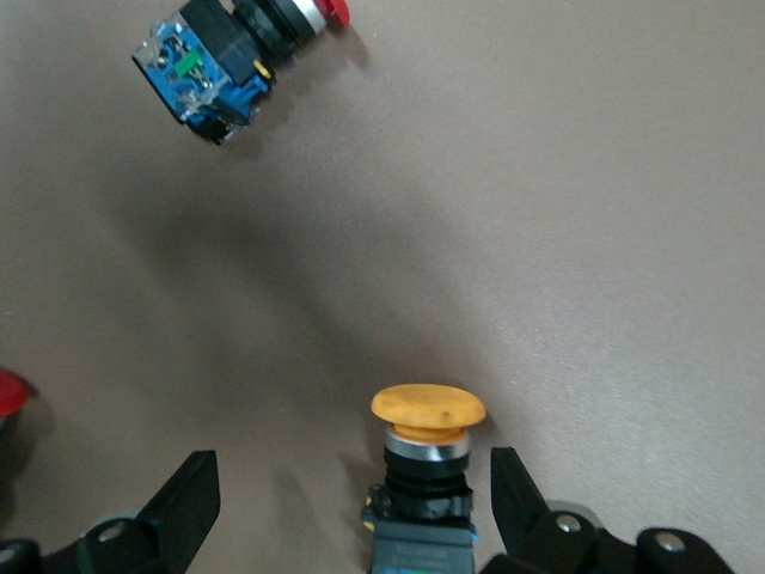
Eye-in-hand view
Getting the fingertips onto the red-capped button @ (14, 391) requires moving 14.1 centimetres to the left, 1.5 centimetres up and 2.7 centimetres forward.
